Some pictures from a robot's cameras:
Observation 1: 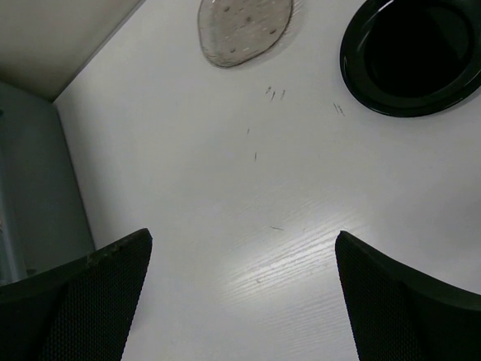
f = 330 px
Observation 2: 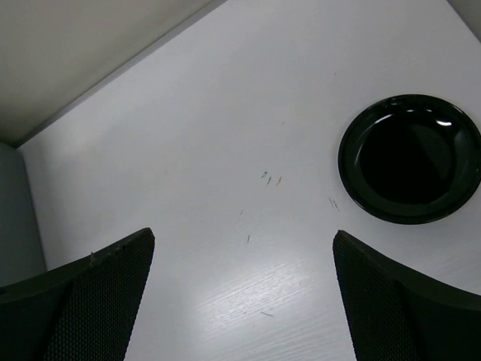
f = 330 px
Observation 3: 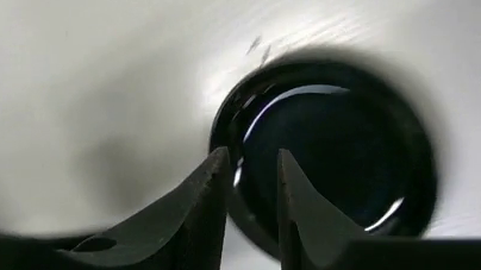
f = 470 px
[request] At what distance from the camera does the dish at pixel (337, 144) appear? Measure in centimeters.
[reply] about 29.4 centimetres
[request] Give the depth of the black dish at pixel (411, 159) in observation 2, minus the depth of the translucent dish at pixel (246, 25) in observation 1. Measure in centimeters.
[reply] -7.7 centimetres
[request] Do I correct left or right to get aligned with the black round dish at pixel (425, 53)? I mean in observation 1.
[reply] right
